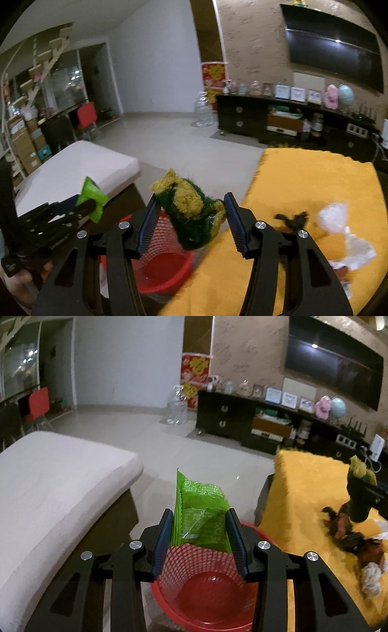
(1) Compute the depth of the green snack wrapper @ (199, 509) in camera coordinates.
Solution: I'd say 0.12 m.
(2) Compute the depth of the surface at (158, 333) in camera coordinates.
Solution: I'd say 1.45 m.
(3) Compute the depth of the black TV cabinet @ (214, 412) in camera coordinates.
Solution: I'd say 1.36 m.
